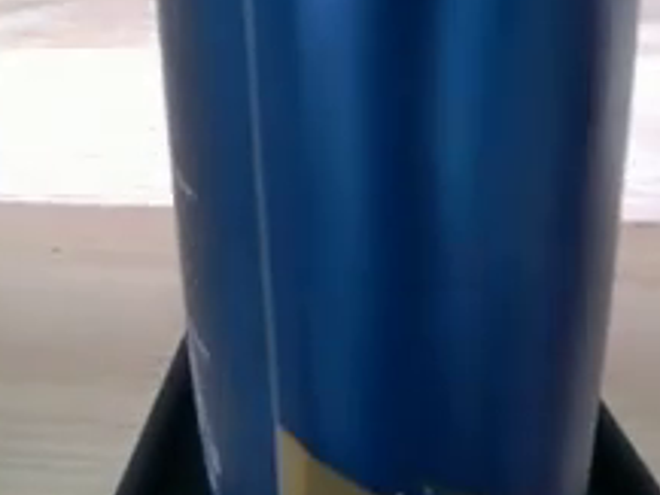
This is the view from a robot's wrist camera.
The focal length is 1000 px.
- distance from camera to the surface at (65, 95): 460 millimetres
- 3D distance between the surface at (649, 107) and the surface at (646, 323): 93 millimetres
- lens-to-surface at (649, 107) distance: 407 millimetres
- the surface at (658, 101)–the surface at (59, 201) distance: 275 millimetres
